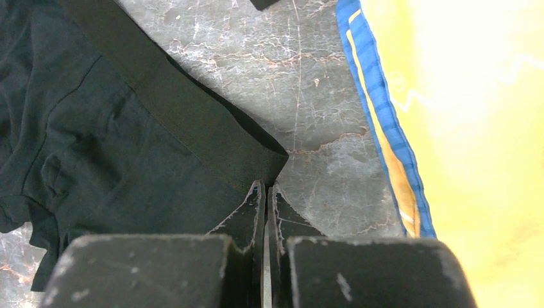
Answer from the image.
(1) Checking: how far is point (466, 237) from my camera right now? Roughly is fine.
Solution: Roughly 14 cm.
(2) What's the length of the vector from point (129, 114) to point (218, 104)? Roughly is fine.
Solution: Roughly 9 cm.
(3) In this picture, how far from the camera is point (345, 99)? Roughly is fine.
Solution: Roughly 18 cm from the viewpoint.
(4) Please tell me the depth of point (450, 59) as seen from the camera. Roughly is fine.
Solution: Estimated at 14 cm.
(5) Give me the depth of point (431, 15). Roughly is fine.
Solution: I'd say 14 cm.
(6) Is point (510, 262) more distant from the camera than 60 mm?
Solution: Yes.
